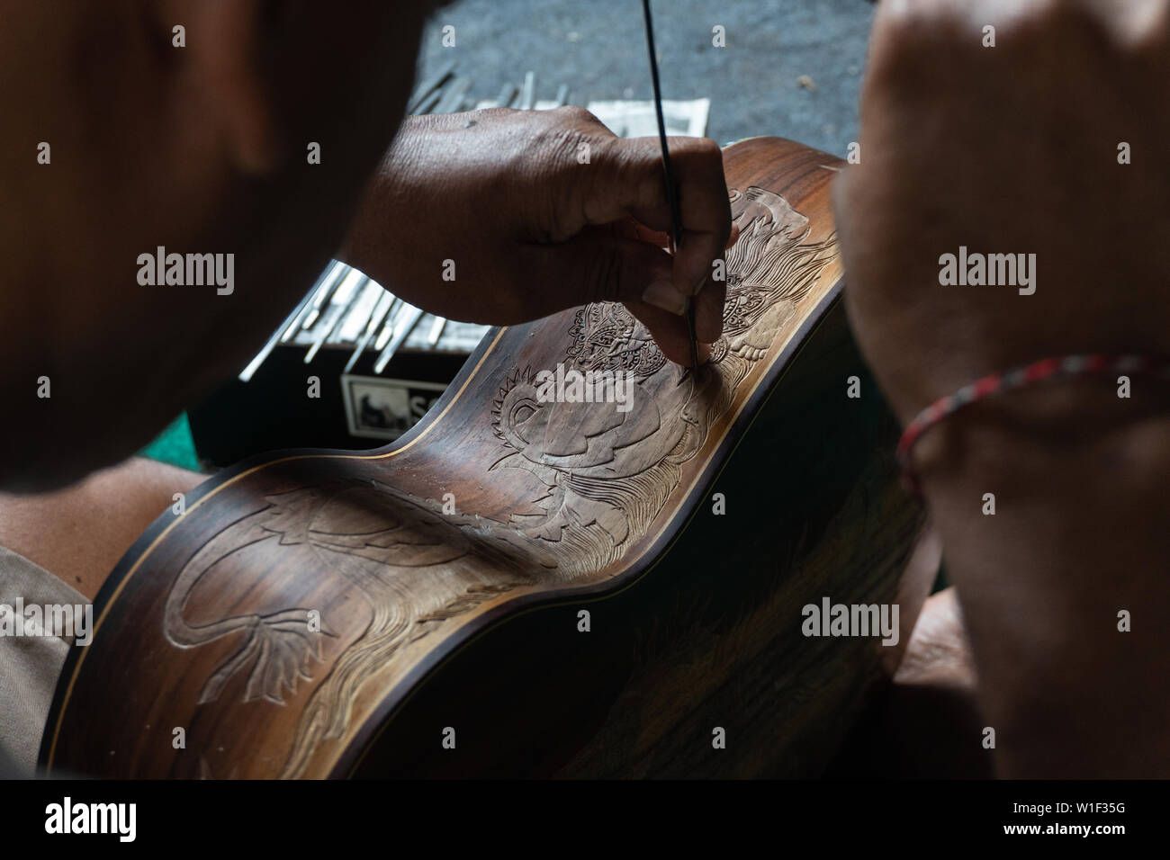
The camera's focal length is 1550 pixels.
the carving tool at <291, 322> camera range: 90.4 cm
